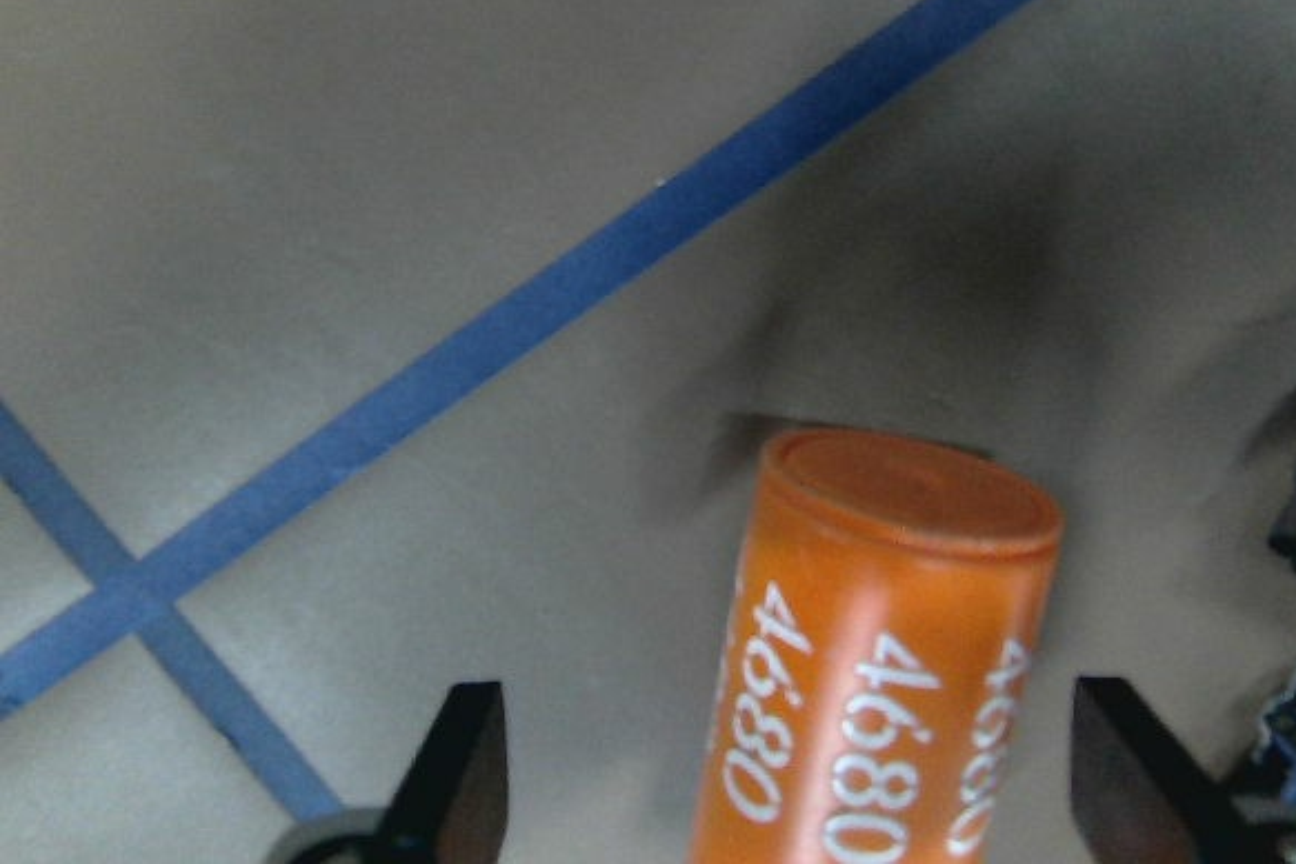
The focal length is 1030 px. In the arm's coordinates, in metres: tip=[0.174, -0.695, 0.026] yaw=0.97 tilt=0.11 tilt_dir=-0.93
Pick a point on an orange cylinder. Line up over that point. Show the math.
Orange cylinder: at (896, 554)
Where the gripper would land: (796, 704)
Error right in the image ≈ 0.012 m
Error up in the image ≈ 0.032 m
Image right, in the arm's axes = (cos(yaw), sin(yaw)) = (cos(0.97), sin(0.97)) = (0.565, 0.825)
Image up, in the arm's axes = (-sin(yaw), cos(yaw)) = (-0.825, 0.565)
Move = error right × image right + error up × image up = 0.012 × (0.565, 0.825) + 0.032 × (-0.825, 0.565) = (-0.020, 0.028) m
Target = tip + move = (0.174, -0.695) + (-0.020, 0.028) = (0.154, -0.667) m
Length of the move = √((-0.020)² + 0.028²) = 0.034 m
Already lined up (within 0.02 m)? 0.034 ≥ 0.02, so no
